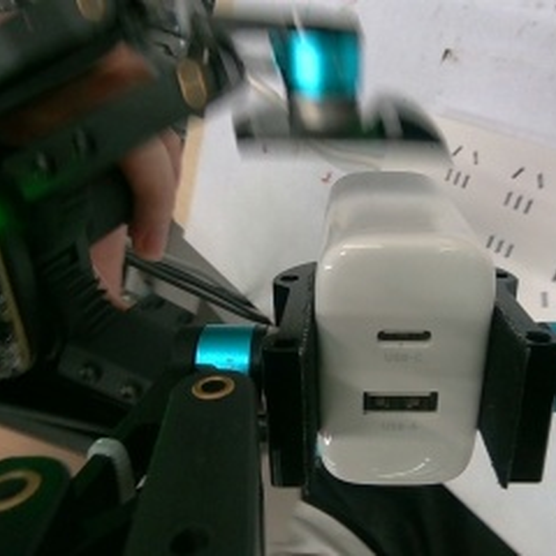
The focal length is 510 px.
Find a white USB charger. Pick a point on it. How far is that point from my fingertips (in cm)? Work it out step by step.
Where the fingertips would meet: pixel (377, 306), depth ≈ 11.2 cm
White USB charger: pixel (404, 288), depth ≈ 8.6 cm
Forward = object depth - fingertip depth = 8.6 - 11.2 = -2.6 cm
Right of the fingertips ≈ 0.2 cm
Down from the fingertips ≈ -0.5 cm
Distance = √(forward² + right² + down²) = √((-2.6)² + 0.2² + (-0.5)²) = 2.7 cm
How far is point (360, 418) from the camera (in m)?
0.094
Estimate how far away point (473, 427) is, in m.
0.095
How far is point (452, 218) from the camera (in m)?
0.093
